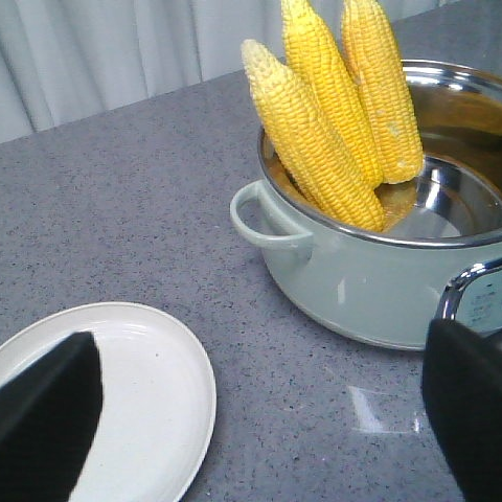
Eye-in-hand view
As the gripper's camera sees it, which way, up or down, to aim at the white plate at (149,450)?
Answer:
In the wrist camera frame, the gripper points at the white plate at (149,450) by going down.
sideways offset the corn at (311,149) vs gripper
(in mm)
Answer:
The left/right displacement of the corn at (311,149) relative to the tool tip is 39 millimeters right.
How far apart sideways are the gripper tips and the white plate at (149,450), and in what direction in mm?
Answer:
Compared with the fingertips, the white plate at (149,450) sits off to the side by 79 millimeters left.
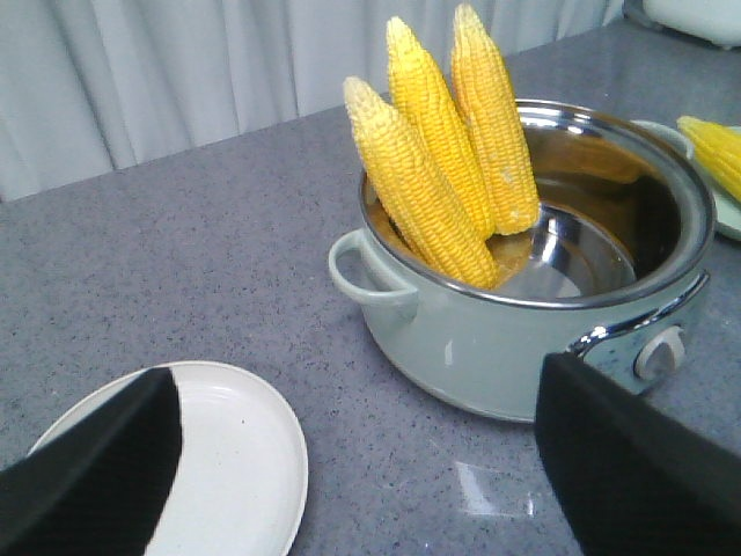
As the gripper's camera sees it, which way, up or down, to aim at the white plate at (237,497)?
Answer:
In the wrist camera frame, the gripper points at the white plate at (237,497) by going down.
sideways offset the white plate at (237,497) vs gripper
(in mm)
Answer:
The left/right displacement of the white plate at (237,497) relative to the tool tip is 78 millimeters left.
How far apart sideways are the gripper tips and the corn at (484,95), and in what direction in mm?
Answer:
Compared with the fingertips, the corn at (484,95) sits off to the side by 100 millimeters right.
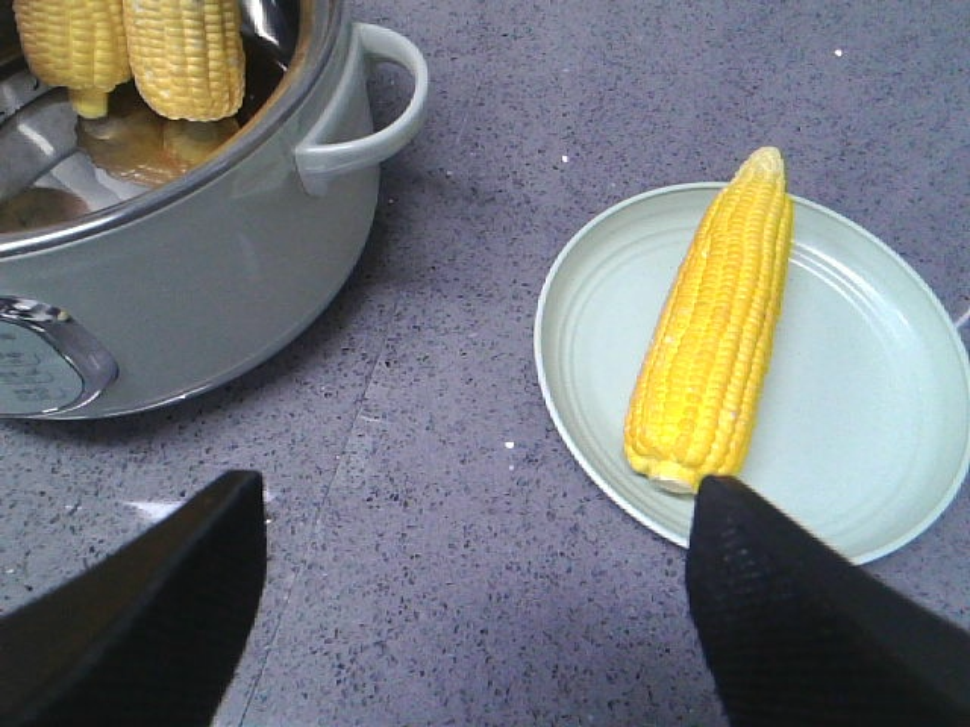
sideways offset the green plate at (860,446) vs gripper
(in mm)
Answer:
The left/right displacement of the green plate at (860,446) relative to the tool tip is 171 millimeters right.
